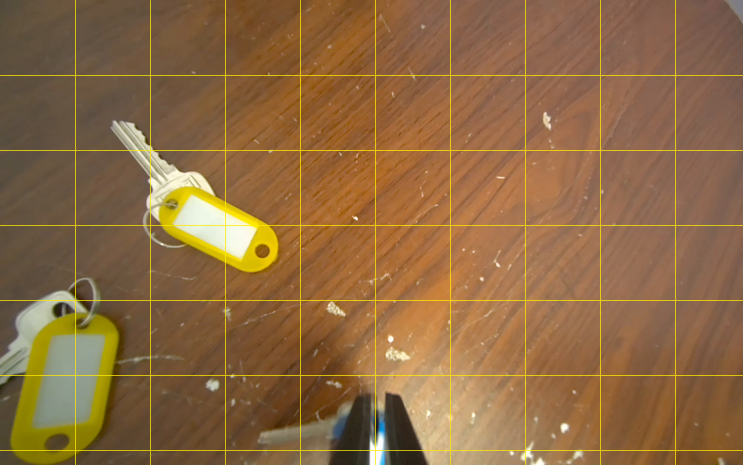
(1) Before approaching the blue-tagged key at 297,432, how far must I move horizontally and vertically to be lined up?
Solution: left: 3 cm, then down: 3 cm
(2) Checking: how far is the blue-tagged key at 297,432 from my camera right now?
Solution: about 11 cm
